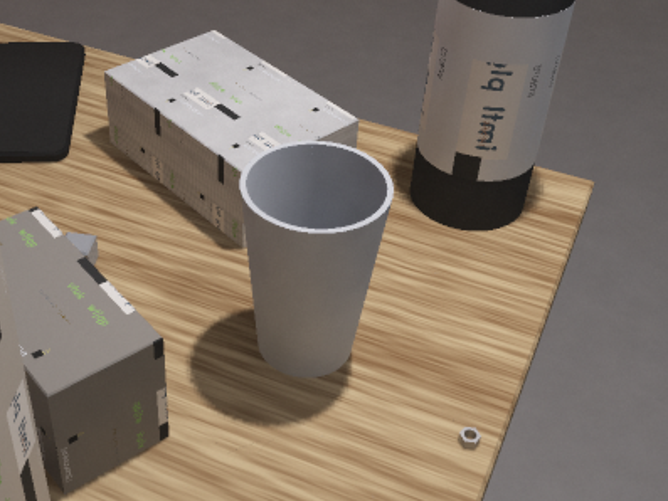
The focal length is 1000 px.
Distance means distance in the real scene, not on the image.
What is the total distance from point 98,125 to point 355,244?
1.022 ft

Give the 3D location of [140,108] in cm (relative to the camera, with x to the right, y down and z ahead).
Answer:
(-12.6, -9.2, 64.1)

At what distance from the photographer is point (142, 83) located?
648 mm

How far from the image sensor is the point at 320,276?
0.481 m

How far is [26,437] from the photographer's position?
40.5cm

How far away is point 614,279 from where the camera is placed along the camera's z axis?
1.976m

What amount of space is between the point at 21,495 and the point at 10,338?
0.253ft

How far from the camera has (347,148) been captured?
1.683ft

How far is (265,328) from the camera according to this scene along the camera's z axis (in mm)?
526

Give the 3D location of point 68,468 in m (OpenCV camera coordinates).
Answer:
(-0.125, 0.103, 0.460)

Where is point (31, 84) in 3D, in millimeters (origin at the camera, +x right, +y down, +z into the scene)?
(-226, -124, 731)

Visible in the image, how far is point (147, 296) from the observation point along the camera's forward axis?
0.579 m

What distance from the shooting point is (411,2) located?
2.824 meters

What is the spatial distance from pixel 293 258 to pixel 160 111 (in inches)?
7.79

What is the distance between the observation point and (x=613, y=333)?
1.860 meters
